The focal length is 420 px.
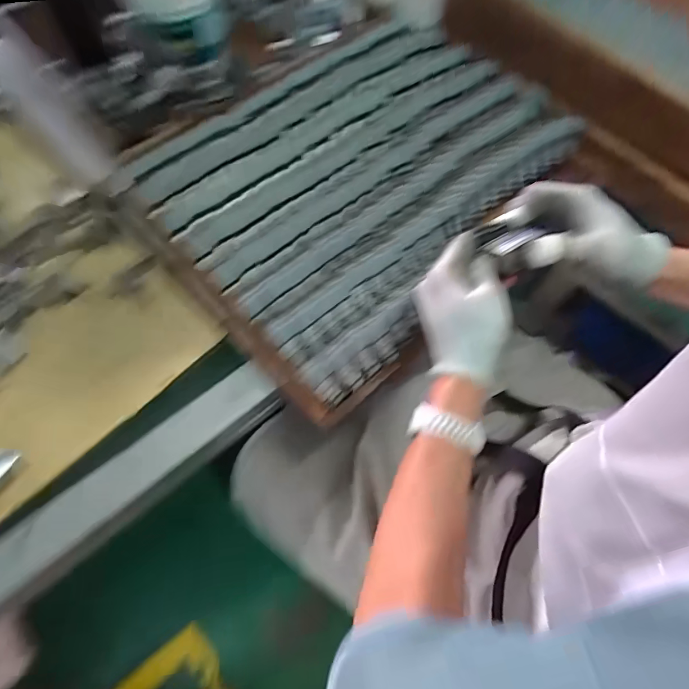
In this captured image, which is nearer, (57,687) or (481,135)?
(481,135)

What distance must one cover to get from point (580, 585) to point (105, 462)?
44.3cm

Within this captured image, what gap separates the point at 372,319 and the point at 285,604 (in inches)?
48.44

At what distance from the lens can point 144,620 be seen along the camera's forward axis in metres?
1.199

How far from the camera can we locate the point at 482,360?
13.72 inches

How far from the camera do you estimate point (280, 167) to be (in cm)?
51.9

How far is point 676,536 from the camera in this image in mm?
166

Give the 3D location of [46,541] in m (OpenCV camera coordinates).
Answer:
(-0.296, 0.196, 0.424)

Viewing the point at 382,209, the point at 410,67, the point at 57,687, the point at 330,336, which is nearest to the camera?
the point at 330,336

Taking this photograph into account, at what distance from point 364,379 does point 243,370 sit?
0.493 feet

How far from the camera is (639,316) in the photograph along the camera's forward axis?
519 millimetres

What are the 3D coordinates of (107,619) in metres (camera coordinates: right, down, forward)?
(-0.639, 0.741, 1.150)

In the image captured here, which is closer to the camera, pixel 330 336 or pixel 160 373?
pixel 330 336

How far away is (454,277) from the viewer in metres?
0.358

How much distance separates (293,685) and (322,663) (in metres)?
0.094

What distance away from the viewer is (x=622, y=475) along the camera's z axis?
18.7cm

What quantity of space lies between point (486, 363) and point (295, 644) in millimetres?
1273

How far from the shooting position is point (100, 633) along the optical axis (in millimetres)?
1140

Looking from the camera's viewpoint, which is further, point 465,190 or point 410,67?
point 410,67

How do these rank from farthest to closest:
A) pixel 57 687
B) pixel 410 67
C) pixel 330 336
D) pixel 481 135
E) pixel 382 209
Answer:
pixel 57 687
pixel 410 67
pixel 481 135
pixel 382 209
pixel 330 336

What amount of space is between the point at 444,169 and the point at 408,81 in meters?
0.180

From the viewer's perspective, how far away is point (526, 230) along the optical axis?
0.391m

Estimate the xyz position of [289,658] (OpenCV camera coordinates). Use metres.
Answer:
(-0.158, 0.898, 1.221)
